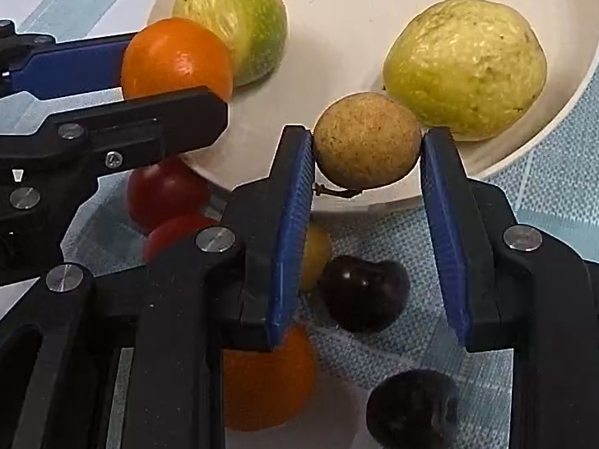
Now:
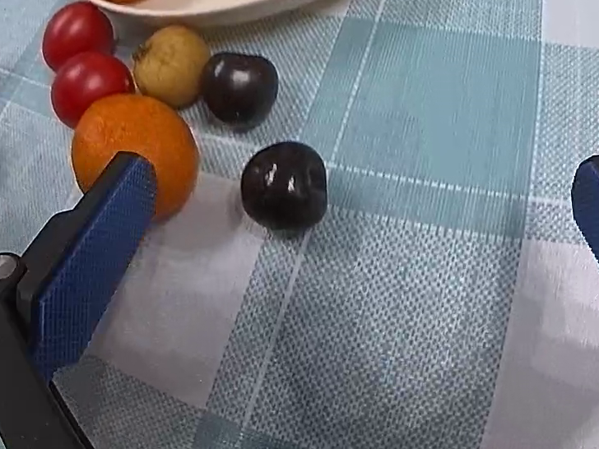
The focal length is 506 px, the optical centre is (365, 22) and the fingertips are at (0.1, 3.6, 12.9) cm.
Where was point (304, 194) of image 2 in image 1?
[438, 431]
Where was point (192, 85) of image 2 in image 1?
[311, 282]
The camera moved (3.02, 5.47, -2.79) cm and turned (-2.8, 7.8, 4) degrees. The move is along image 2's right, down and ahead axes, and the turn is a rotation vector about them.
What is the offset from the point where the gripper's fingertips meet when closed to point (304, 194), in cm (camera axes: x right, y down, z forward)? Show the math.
In image 1: (438, 431)
Lens distortion: too large to triangulate
Estimated depth ≈ 13.7 cm
Right of the camera ≈ -1.7 cm
Down from the camera ≈ 4.9 cm
From the fingertips = (right, down, depth) − fingertips = (-1.7, 4.9, 13.7) − (0.1, 3.6, 12.9) = (-1.8, 1.3, 0.8) cm
Between the fingers? maybe
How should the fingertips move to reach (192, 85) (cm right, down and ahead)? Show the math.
In image 1: (311, 282)
Lens distortion: too large to triangulate
Estimated depth ≈ 17.1 cm
Right of the camera ≈ -6.1 cm
Down from the camera ≈ 2.2 cm
From the fingertips = (right, down, depth) − fingertips = (-6.1, 2.2, 17.1) − (0.1, 3.6, 12.9) = (-6.2, -1.4, 4.2) cm
Between the fingers? no
